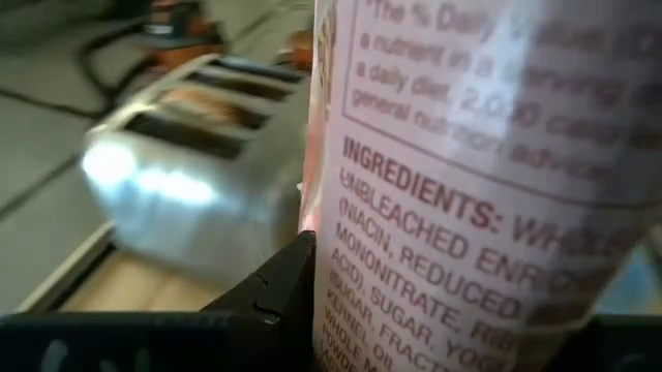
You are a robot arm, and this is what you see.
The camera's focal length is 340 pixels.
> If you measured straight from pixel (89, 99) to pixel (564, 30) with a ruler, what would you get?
275.4 cm
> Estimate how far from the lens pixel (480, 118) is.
4.6 cm
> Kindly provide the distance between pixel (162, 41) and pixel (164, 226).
206.3 cm
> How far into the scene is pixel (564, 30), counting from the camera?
3.9 cm
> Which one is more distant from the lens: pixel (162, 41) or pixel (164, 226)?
Pixel (162, 41)
